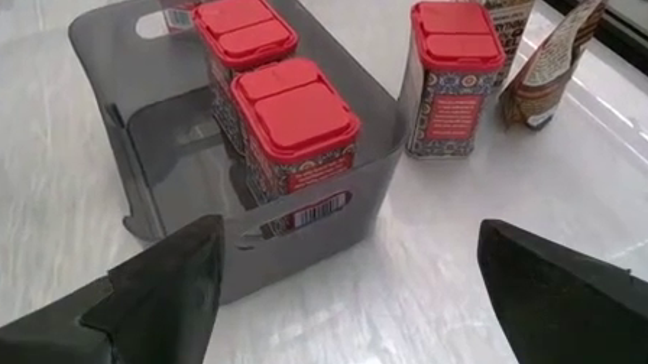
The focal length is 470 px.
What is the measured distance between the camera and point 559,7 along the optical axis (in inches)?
17.48

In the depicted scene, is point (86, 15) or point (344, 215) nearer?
point (344, 215)

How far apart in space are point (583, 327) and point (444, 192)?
236mm

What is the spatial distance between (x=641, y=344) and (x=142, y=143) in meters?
0.320

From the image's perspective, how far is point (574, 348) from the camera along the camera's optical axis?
77mm

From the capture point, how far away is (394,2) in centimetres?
45.2

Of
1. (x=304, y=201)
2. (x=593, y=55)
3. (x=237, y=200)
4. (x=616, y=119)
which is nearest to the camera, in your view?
(x=304, y=201)

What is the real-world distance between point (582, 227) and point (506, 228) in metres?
0.227

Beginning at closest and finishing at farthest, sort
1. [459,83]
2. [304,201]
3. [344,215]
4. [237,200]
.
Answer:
1. [304,201]
2. [344,215]
3. [459,83]
4. [237,200]

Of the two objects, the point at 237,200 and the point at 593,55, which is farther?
the point at 593,55

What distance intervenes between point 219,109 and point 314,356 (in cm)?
17.4

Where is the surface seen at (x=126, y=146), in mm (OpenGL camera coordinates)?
(-139, 25, -323)

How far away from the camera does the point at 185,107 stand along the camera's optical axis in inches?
13.78

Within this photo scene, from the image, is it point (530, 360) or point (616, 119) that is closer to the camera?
point (530, 360)

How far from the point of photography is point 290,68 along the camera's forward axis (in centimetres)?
24.4

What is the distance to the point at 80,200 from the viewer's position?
0.303 meters

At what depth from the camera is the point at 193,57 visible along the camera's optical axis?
0.338m

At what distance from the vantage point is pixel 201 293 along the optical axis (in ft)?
0.292

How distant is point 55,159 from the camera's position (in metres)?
0.324

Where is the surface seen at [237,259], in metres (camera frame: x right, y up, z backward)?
(-0.041, -0.036, -0.222)

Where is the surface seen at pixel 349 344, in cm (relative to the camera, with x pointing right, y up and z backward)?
(1.3, -8.3, -24.5)

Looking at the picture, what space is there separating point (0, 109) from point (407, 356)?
35.1cm

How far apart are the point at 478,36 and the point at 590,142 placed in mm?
131
